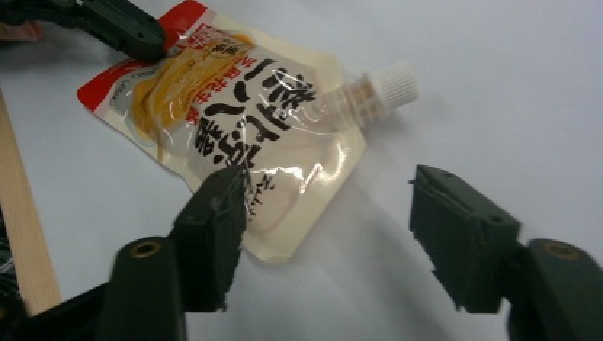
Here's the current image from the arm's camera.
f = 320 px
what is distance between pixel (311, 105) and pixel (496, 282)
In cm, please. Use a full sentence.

A straight line from pixel (311, 105) to pixel (496, 282) would be 10 centimetres long.

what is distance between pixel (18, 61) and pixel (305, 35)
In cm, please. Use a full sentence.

A straight line from pixel (18, 61) to pixel (305, 35) would be 19 centimetres long.

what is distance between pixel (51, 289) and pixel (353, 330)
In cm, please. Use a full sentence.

A straight line from pixel (51, 289) to pixel (353, 330) would be 13 centimetres long.

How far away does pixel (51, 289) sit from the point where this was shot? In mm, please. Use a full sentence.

The range from the camera to pixel (51, 289) is 142 millimetres.

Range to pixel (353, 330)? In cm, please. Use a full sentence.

Pixel (353, 330) sits 12 centimetres from the camera.

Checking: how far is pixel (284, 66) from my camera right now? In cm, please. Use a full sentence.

The range from the camera to pixel (284, 66) is 15 centimetres.

